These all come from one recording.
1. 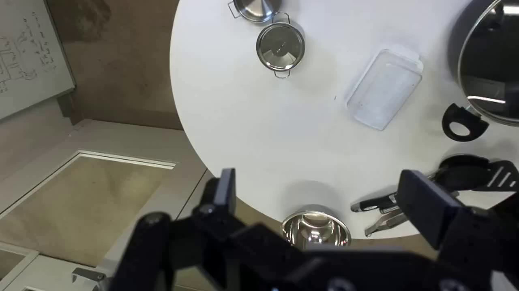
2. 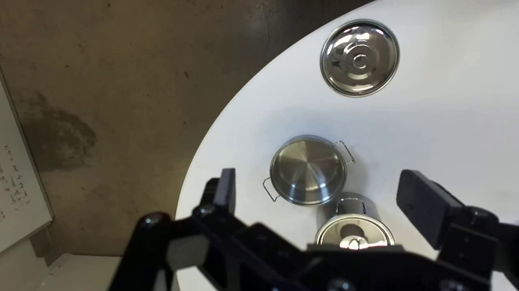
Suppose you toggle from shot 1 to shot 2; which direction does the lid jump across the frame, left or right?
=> right
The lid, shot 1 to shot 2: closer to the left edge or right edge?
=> right edge
